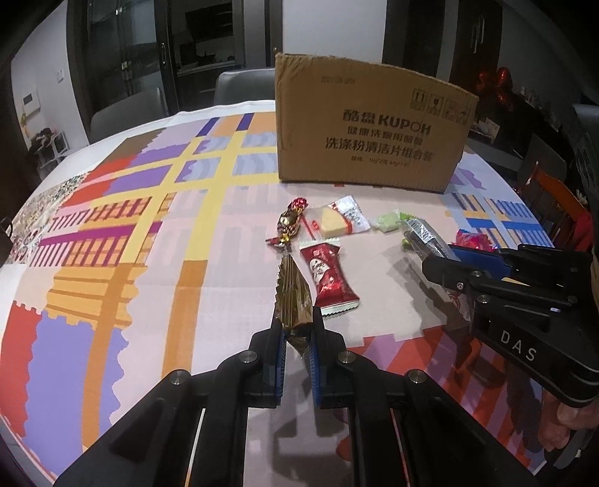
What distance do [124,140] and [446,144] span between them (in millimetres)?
758

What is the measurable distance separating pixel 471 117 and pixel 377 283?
227 mm

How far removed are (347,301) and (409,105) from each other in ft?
0.668

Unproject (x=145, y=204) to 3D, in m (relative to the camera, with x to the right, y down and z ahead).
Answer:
(-0.200, -0.066, 0.253)

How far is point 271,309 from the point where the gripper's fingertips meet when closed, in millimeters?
42

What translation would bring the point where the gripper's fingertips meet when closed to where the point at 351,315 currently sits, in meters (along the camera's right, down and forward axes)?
(0.041, 0.010, 0.035)

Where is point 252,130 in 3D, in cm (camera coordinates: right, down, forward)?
(-8.4, -23.9, 39.3)

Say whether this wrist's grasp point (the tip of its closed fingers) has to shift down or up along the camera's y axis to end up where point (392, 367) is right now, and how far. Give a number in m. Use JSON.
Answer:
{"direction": "down", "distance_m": 0.044}

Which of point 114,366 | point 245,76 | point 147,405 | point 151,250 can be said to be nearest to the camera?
point 147,405

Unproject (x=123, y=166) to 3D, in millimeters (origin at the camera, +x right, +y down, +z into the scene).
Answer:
(-349, -179, 344)

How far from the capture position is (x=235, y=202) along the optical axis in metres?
0.248

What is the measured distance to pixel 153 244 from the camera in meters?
0.209

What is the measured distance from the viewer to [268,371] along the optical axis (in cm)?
7.0

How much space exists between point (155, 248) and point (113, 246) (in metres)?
0.070

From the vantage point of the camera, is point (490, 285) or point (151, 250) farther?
point (151, 250)

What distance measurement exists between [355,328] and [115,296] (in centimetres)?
21.7

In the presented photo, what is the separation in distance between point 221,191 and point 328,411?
252 mm

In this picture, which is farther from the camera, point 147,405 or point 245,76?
point 245,76

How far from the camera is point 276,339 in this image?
0.086 m

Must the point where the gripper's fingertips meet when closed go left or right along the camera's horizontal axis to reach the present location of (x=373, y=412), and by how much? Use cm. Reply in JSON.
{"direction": "right", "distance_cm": 2.1}

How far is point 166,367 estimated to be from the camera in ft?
0.442

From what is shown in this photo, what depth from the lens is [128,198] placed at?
10.50 inches

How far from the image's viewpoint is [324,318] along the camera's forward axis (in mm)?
163

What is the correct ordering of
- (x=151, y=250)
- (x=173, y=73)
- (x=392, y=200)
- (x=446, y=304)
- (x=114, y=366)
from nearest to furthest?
(x=114, y=366)
(x=446, y=304)
(x=151, y=250)
(x=392, y=200)
(x=173, y=73)

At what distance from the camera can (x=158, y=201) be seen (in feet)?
0.839

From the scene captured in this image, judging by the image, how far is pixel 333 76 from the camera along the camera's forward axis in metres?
0.164
